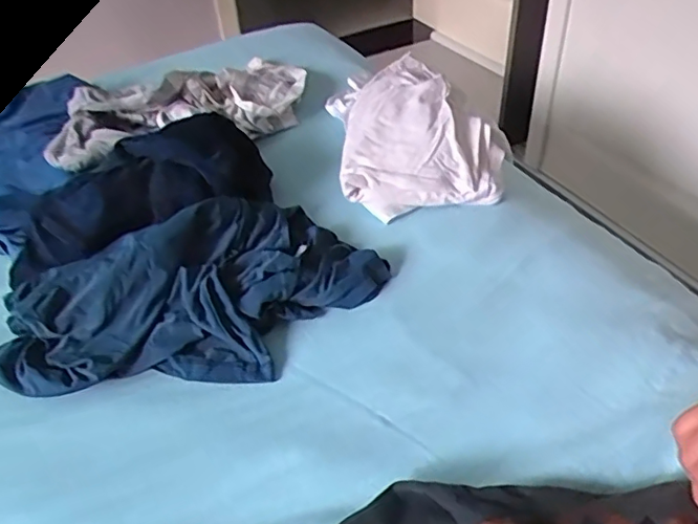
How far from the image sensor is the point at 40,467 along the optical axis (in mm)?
458

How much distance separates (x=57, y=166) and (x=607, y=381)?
0.589 m

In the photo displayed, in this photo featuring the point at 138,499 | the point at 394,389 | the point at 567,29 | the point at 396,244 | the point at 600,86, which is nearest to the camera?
the point at 138,499

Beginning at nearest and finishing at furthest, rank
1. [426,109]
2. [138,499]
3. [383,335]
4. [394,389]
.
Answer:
[138,499]
[394,389]
[383,335]
[426,109]

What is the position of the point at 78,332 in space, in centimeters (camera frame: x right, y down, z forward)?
(-23.1, 6.0, 52.5)

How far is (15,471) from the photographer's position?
0.457 metres

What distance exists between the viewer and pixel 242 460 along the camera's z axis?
0.460 m

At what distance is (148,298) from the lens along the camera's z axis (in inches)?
21.10

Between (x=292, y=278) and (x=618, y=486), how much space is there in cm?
29.5

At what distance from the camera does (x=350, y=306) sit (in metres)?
0.560

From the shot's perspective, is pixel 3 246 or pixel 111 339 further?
pixel 3 246

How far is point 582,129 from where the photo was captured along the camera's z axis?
1508 mm

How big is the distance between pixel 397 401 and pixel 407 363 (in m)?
0.041

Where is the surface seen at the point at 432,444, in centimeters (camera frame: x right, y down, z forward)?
(6.2, 13.6, 45.8)

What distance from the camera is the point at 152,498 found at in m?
0.438

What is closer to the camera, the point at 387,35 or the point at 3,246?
the point at 3,246

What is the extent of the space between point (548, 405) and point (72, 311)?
400mm

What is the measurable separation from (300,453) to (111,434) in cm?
15.2

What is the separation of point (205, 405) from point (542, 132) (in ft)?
3.736

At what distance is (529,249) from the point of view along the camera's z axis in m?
0.597

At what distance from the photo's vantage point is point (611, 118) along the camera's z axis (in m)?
1.569

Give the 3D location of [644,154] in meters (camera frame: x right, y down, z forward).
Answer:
(0.831, -0.303, 1.734)

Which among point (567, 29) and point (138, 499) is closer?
point (138, 499)
